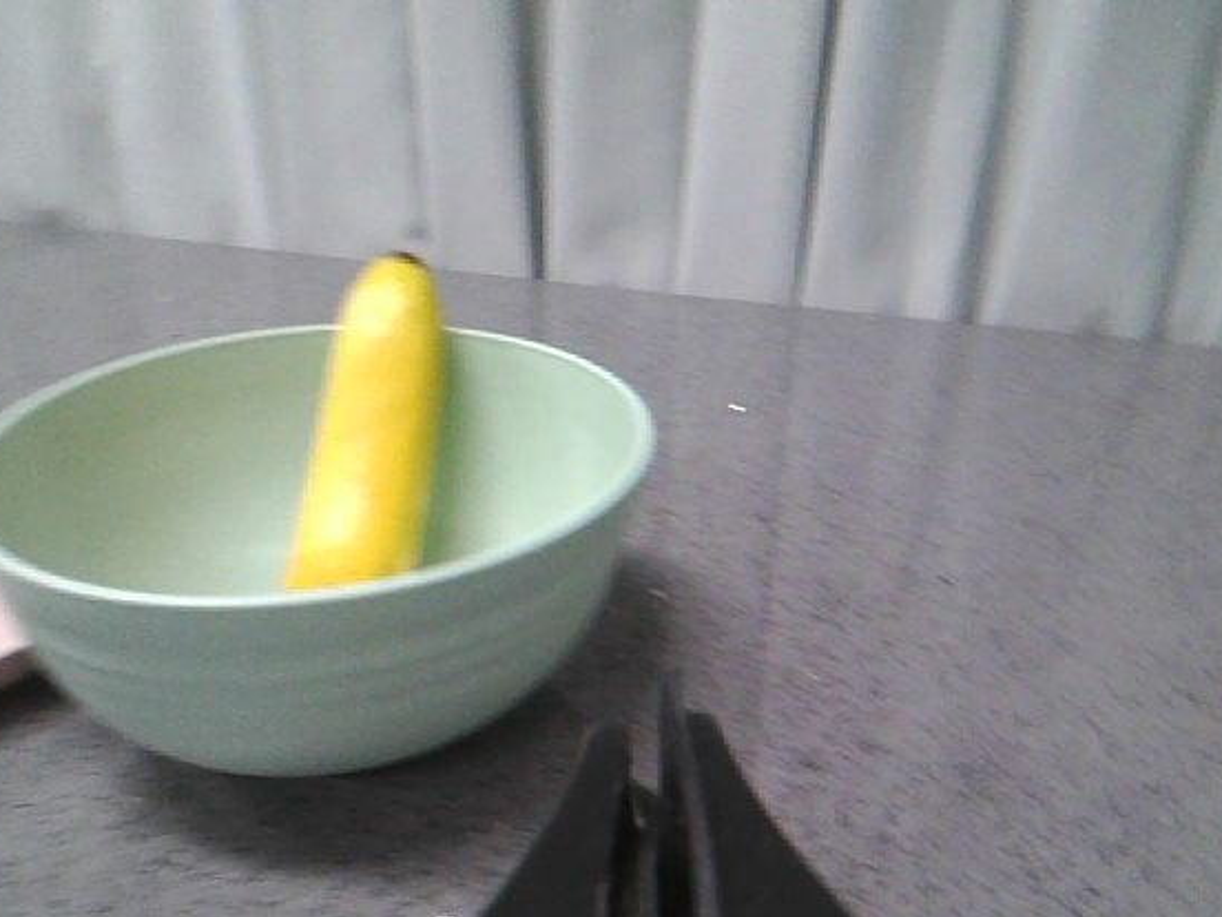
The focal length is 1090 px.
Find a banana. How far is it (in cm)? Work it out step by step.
Pixel: (361, 521)
Opposite edges: (317, 415), (437, 438)
Apparent size = √((437 - 317)² + (438 - 415)²) = 122 px
Physical size ≈ 4.1 cm
Distance = focal length × physical size / apparent size = 1090 × 4.1 / 122 = 36.6 cm
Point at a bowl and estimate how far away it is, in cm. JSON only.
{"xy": [131, 497], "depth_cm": 37.4}
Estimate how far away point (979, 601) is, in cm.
43.3
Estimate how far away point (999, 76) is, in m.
0.675
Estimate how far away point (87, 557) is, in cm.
35.2
